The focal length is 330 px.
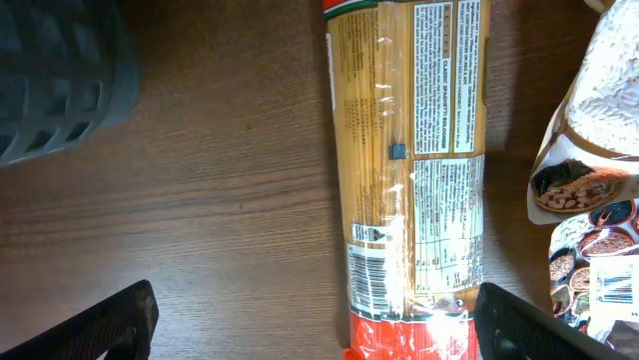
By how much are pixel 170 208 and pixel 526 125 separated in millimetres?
254

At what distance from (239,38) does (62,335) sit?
0.194 metres

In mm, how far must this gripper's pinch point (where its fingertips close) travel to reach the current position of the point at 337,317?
168

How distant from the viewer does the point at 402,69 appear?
0.542 feet

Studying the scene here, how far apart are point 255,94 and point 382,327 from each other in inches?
6.75

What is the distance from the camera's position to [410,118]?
0.559 ft

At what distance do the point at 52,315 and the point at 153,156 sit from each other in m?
0.209

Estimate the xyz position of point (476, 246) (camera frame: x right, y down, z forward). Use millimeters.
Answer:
(94, 40, 190)

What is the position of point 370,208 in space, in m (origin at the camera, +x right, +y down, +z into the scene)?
(0.031, 0.017, 0.186)

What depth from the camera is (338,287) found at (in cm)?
24.0

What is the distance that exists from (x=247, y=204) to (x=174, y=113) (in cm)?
8.5

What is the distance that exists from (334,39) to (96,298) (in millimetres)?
304

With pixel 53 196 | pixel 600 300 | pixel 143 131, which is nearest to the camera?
pixel 600 300

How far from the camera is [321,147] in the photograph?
0.218 meters

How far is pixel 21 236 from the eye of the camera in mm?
295

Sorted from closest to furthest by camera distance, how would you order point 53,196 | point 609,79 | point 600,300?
point 609,79
point 600,300
point 53,196

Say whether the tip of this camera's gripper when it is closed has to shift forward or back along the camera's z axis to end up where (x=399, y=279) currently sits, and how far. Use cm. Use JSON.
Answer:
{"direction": "forward", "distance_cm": 9.6}

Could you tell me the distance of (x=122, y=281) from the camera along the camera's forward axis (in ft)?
0.926

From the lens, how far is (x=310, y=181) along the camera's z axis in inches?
8.87

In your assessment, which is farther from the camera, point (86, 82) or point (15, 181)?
point (15, 181)

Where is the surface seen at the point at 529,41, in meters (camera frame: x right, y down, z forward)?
(0.120, -0.077, 0.180)

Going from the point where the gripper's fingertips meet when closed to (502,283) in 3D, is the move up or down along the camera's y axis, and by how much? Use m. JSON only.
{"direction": "down", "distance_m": 0.035}

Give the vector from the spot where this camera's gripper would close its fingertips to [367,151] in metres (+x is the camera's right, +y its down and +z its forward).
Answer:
(0.029, -0.050, 0.085)

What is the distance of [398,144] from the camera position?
0.570ft

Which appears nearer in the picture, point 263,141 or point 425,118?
point 425,118

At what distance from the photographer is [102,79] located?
0.623 feet

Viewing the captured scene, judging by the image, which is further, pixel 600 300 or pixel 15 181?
pixel 15 181
